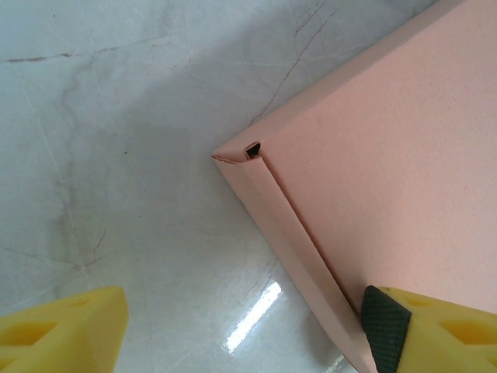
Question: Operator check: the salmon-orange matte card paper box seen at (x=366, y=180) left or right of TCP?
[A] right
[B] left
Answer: A

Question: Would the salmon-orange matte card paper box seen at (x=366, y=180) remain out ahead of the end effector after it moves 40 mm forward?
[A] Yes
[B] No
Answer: B

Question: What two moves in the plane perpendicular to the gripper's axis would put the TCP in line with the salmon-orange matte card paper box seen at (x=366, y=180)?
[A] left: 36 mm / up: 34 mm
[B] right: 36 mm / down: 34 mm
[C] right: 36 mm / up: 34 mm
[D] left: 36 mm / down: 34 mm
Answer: C

